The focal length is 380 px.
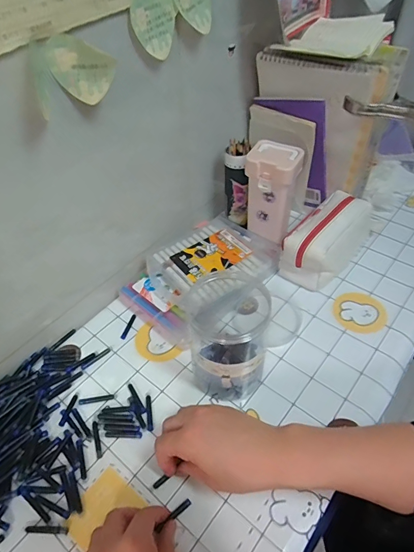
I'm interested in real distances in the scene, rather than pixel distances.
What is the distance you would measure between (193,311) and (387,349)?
291mm

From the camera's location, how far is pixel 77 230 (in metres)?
0.576

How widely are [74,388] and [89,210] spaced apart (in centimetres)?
26.3

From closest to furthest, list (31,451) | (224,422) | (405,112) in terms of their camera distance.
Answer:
(224,422)
(31,451)
(405,112)

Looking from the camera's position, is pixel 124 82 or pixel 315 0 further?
pixel 315 0

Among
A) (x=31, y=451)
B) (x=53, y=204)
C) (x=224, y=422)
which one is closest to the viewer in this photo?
(x=224, y=422)

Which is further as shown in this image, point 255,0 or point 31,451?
point 255,0

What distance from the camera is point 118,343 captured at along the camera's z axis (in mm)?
578

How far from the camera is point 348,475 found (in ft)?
1.188

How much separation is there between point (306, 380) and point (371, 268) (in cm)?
27.2

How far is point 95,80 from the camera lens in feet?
1.340

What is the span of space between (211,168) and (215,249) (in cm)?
18.7

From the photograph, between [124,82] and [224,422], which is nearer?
[224,422]

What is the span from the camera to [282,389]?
1.716 feet

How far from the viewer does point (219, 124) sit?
2.252 ft

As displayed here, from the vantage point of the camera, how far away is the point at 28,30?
1.140ft

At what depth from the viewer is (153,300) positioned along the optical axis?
1.977ft

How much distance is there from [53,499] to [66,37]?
0.495 meters

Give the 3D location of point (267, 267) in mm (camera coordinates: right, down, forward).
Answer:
(100, -14, 635)

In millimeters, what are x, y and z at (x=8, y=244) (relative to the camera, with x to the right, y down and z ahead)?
(-260, -41, 487)

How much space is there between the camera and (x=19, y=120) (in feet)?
1.265

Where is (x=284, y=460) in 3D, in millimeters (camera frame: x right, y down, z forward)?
(74, 177, 368)

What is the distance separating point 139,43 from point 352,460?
510mm
